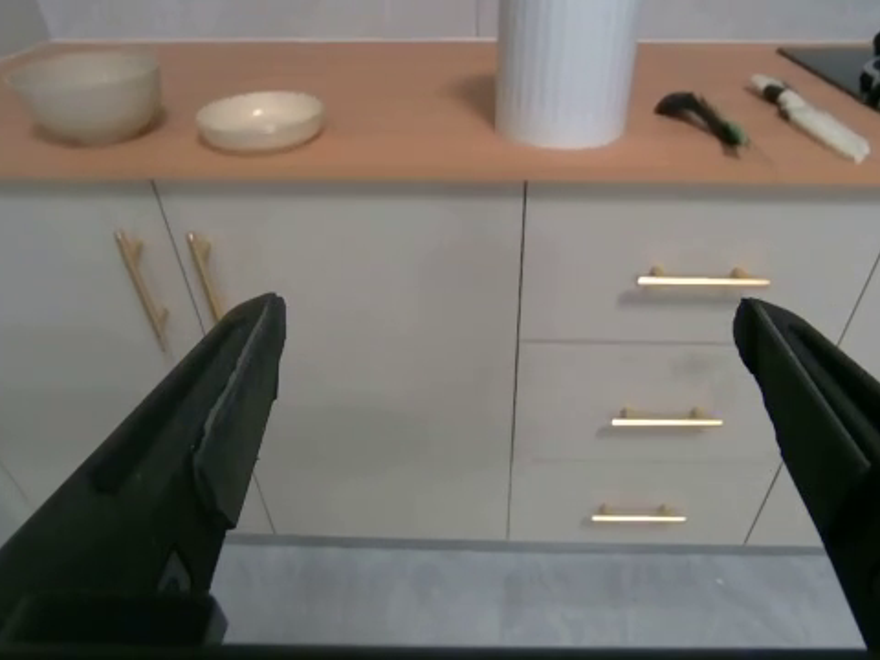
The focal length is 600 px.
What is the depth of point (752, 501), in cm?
90.6
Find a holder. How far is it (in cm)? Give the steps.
Location: (567, 70)
Edge pixels: (497, 74), (631, 74)
Size in pixels = 631 - 497 = 134 px
Actual size: about 12.9 cm
Depth = focal length * actual size / size in pixels = 600 * 12.9 / 134 = 57.8 cm
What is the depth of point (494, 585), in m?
1.006
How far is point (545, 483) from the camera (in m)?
0.874
